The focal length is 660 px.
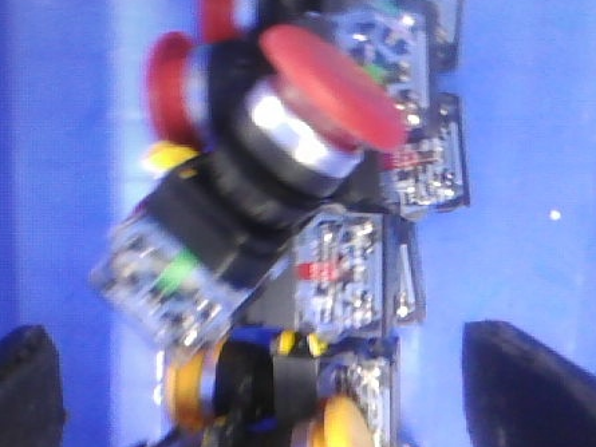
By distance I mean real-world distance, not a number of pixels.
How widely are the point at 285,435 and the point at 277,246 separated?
0.066m

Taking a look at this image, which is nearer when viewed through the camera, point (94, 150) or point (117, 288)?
point (117, 288)

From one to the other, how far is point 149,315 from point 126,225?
2.3 cm

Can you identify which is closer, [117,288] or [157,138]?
[117,288]

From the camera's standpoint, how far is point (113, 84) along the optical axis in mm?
247

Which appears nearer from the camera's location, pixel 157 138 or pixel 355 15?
pixel 355 15

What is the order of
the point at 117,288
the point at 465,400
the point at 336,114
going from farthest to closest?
the point at 117,288
the point at 336,114
the point at 465,400

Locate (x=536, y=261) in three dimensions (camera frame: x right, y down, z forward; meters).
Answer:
(0.075, 0.012, 0.213)

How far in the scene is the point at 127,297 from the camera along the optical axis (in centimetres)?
16.0

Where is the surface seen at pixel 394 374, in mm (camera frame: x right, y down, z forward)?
(31, 49, 217)

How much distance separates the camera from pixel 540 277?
0.701ft

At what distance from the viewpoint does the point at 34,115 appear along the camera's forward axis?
0.847 feet

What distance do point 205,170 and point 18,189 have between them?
0.145 metres

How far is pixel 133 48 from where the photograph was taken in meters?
0.243

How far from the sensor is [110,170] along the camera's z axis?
0.832 feet

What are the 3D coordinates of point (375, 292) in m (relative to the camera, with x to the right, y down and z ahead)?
(0.020, 0.018, 0.172)

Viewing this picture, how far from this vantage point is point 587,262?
0.685 feet

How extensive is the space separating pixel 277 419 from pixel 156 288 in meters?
0.079

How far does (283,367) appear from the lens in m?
0.214

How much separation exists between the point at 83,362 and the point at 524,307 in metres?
0.174

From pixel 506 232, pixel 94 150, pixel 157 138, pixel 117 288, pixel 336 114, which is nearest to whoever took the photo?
pixel 336 114

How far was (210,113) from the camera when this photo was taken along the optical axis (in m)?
0.178

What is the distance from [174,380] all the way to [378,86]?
126 millimetres
